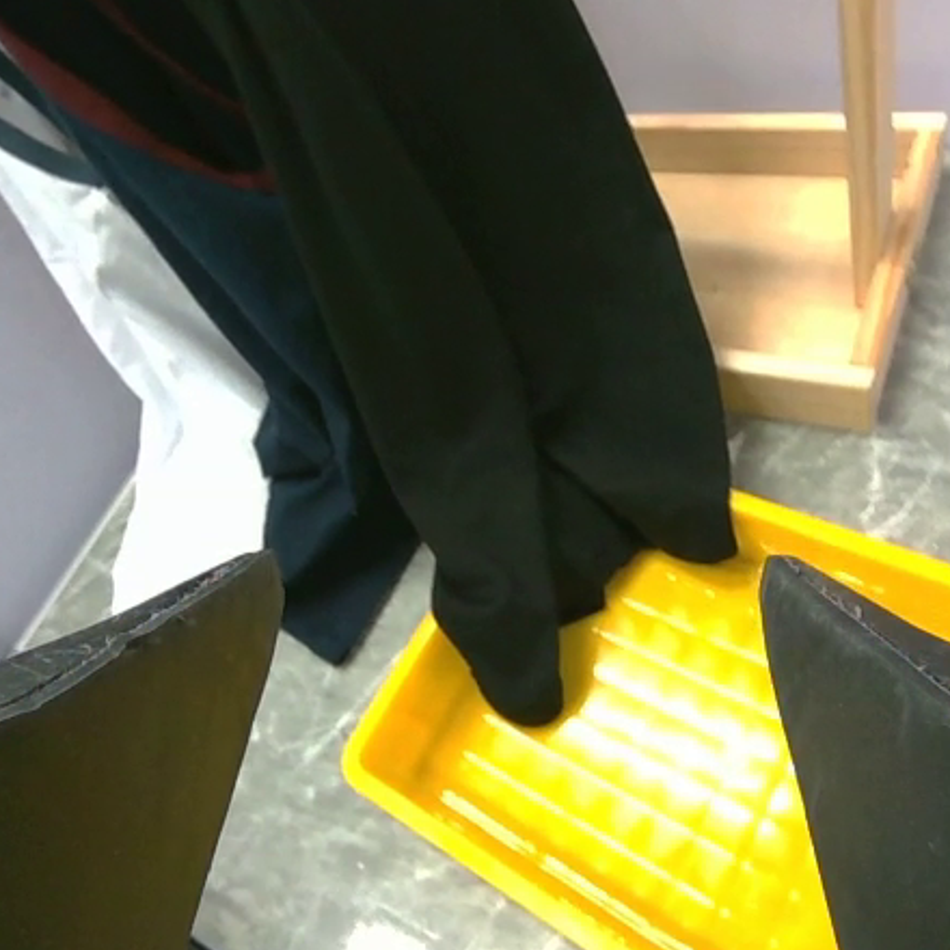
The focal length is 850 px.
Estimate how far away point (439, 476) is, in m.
0.502
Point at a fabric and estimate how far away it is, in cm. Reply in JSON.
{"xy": [482, 229], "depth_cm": 46.6}
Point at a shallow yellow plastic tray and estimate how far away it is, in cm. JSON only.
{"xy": [642, 823], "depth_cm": 46.9}
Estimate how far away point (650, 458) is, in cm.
50.5
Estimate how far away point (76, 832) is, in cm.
8.7
